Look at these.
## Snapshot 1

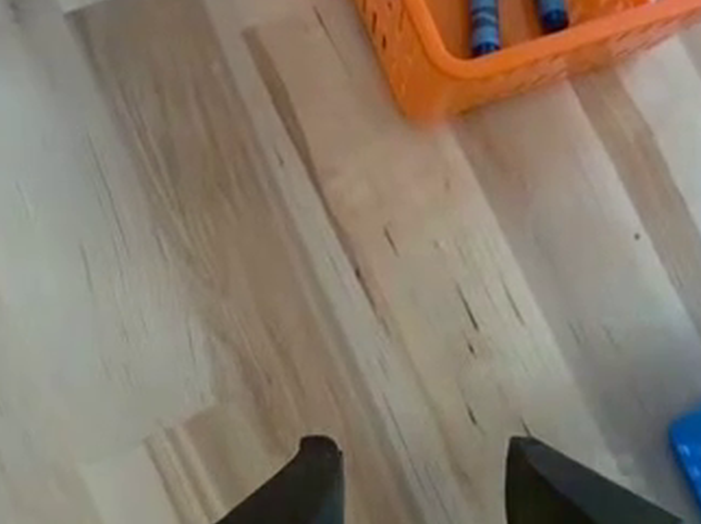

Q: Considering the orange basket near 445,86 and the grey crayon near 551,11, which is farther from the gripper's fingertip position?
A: The grey crayon.
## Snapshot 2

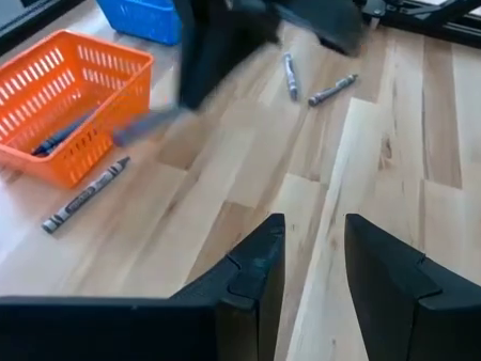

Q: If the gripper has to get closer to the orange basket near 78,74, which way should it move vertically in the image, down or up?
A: Up.
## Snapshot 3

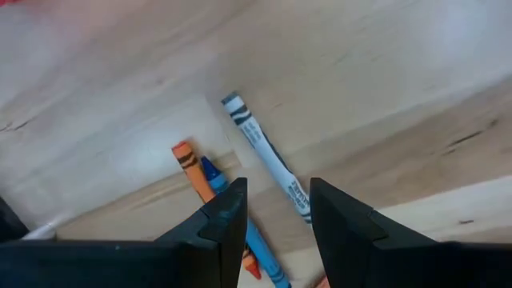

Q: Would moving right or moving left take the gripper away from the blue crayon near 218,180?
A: Right.
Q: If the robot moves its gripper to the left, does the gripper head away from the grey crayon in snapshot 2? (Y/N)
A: N.
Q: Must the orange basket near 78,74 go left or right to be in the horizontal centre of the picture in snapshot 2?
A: Right.
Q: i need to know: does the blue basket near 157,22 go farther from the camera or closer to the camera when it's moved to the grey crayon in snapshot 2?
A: Closer.
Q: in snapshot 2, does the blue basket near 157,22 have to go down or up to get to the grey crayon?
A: Down.
